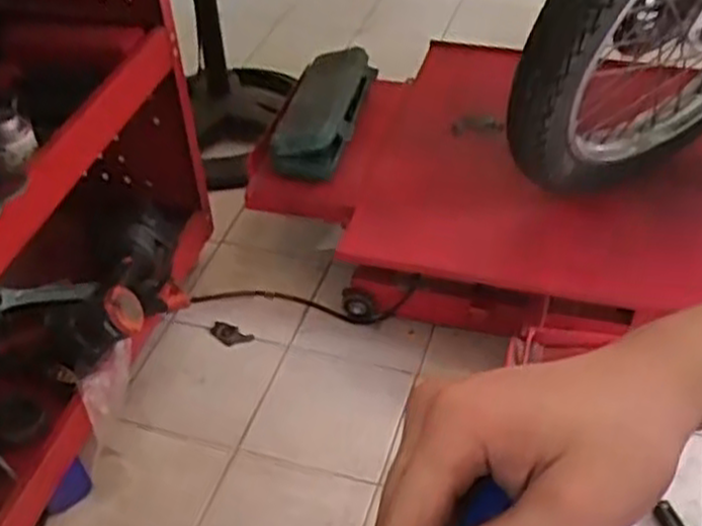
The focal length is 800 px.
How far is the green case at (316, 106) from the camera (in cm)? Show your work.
Edge pixels: (354, 46), (289, 178)
True size: about 22.2 cm
Size in the image = sqrt((354 - 289)^2 + (178 - 46)^2) = 147 px
Depth = focal length * true size / size in the image = 800 * 22.2 / 147 = 120.8 cm
